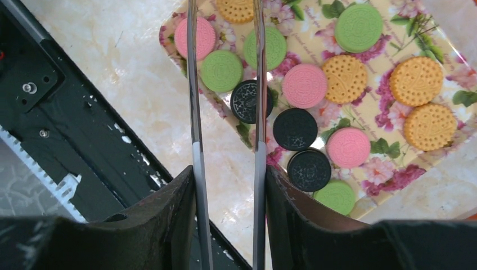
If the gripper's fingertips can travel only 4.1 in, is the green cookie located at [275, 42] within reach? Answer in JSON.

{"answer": false}

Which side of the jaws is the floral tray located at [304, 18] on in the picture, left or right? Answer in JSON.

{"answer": "right"}

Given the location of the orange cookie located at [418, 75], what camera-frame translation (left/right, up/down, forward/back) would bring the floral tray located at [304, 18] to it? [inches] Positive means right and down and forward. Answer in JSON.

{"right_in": 4, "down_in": 2, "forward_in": 0}

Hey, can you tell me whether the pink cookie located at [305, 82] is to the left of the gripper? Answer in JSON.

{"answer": false}

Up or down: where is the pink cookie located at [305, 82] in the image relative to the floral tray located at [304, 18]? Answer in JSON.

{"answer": "down"}

